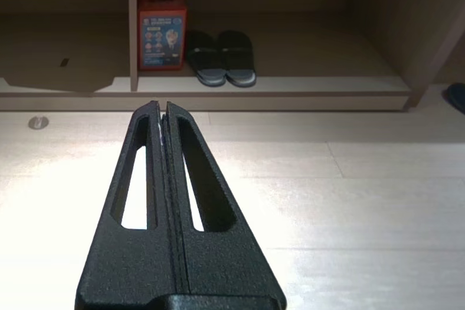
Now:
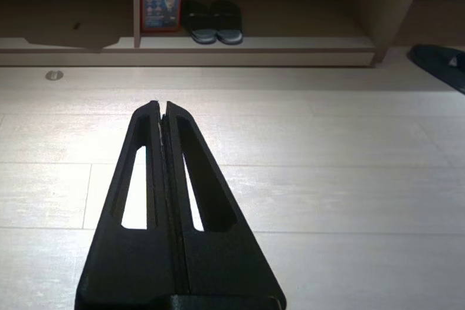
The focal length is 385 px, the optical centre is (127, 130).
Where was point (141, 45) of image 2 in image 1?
[139, 88]
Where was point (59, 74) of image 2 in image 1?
[44, 121]
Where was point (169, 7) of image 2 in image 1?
[170, 44]
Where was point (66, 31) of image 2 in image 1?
[53, 69]
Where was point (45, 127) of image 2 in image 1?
[26, 194]
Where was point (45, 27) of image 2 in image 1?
[28, 64]
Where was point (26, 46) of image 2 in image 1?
[5, 89]
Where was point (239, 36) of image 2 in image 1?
[252, 77]
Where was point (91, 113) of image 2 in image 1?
[80, 174]
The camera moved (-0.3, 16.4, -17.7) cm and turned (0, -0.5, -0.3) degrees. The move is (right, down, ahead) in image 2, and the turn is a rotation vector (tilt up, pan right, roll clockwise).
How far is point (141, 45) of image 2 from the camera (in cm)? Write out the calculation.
Same point in image 1: (139, 88)
Lens distortion: small
Corrected for the turn = (139, 88) rotated by (0, 0.5, 0.3) degrees = (143, 88)
Shift in y = 88 − 45 = 43 px
Pixels from centre = 88 − 130 = -42 px
Depth = (focal length × move down − pixels from centre × move ahead) ÷ shift = (385 × 16.4 − (-42) × (-17.7)) ÷ 43 = (6314 − 743.4) ÷ 43 = 5570.6 ÷ 43 = 129.5 cm
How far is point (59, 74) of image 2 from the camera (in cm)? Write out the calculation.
Same point in image 1: (44, 121)
Lens distortion: small
Corrected for the turn = (44, 121) rotated by (0, 0.5, 0.3) degrees = (48, 121)
Shift in y = 121 − 74 = 47 px
Pixels from centre = 121 − 130 = -9 px
Depth = (focal length × move down − pixels from centre × move ahead) ÷ shift = (385 × 16.4 − (-9) × (-17.7)) ÷ 47 = (6314 − 159.3) ÷ 47 = 6154.7 ÷ 47 = 131.0 cm
